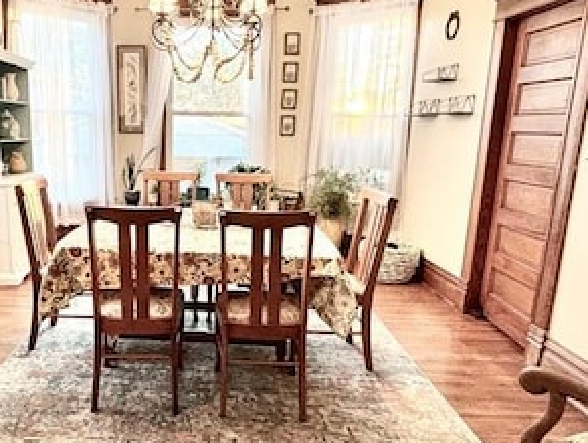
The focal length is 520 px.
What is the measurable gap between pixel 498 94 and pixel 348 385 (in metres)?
2.20

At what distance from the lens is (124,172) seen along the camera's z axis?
16.9 ft

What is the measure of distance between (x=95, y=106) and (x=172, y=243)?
3.06 m

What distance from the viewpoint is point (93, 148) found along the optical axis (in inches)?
191

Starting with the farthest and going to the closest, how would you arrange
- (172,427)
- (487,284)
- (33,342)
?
(487,284) > (33,342) > (172,427)

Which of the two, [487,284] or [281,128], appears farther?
[281,128]

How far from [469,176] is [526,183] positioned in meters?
0.56

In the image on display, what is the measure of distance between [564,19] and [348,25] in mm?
2199

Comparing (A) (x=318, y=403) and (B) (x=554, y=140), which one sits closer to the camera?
(A) (x=318, y=403)

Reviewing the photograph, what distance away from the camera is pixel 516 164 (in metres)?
3.67

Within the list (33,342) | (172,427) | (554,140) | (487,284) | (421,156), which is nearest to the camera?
(172,427)

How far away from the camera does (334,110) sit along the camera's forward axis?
205 inches

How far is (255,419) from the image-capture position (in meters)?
2.32

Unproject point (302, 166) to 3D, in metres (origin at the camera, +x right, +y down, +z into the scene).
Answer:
(0.02, -0.54, 5.44)

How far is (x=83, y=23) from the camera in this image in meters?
4.69

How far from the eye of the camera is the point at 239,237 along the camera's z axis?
2.67 meters

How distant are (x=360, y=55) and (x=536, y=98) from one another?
1961 mm

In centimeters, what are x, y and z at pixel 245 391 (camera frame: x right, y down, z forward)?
(-26, 85, 257)

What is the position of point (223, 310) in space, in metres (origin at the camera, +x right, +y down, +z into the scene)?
(-0.34, 0.41, 2.34)

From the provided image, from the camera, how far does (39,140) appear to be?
447 cm

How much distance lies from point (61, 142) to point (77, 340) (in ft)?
7.92

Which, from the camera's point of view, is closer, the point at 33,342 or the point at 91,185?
the point at 33,342

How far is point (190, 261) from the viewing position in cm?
237
